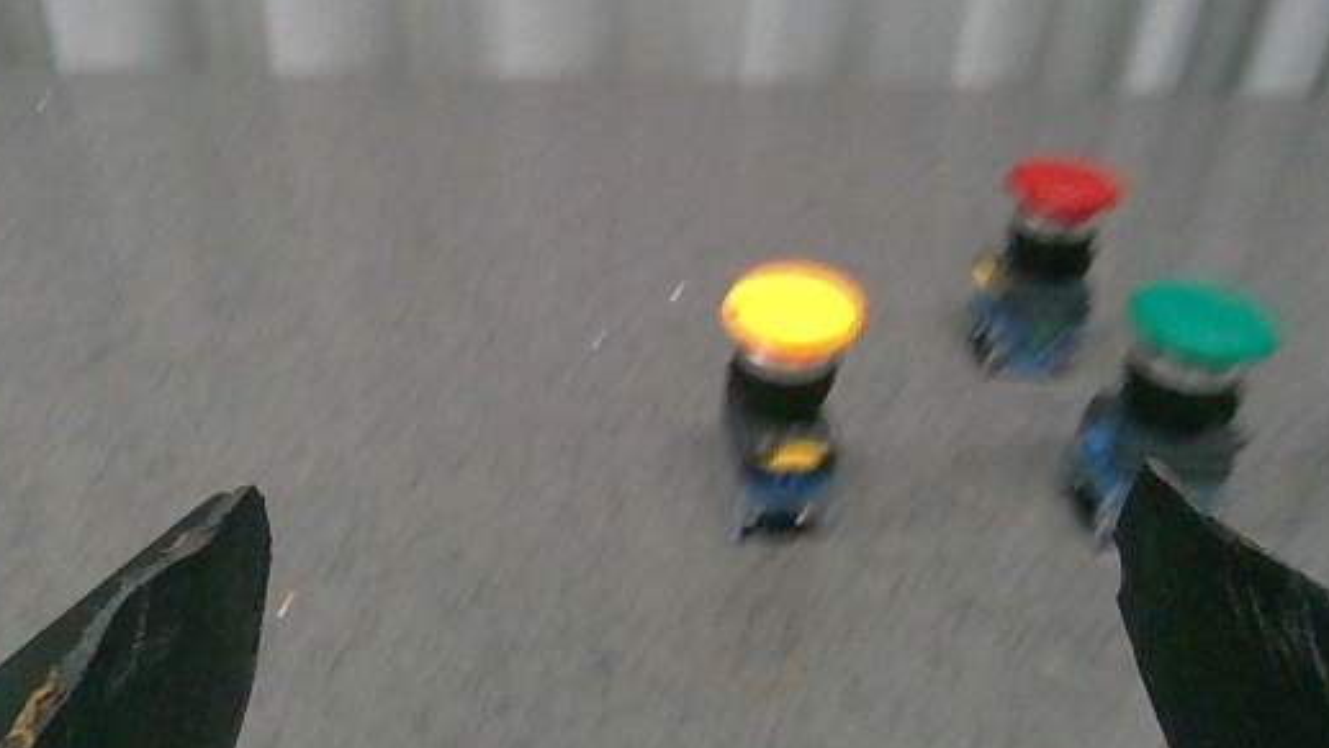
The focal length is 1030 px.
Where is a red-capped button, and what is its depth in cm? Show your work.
Position in the image: (1062, 188)
Opposite edges: (1018, 165), (1108, 209)
Size in pixels = sqrt((1108 - 1018)^2 + (209 - 165)^2) = 100 px
True size ≈ 3.5 cm
Depth = focal length * true size / size in pixels = 1030 * 3.5 / 100 = 36.0 cm
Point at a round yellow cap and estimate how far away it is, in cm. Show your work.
Position in the image: (790, 312)
Opposite edges: (721, 312), (865, 312)
Size in pixels = 865 - 721 = 144 px
True size ≈ 4.0 cm
Depth = focal length * true size / size in pixels = 1030 * 4.0 / 144 = 28.6 cm
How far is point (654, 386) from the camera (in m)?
0.380
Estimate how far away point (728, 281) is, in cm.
44.8
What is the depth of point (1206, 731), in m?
0.086
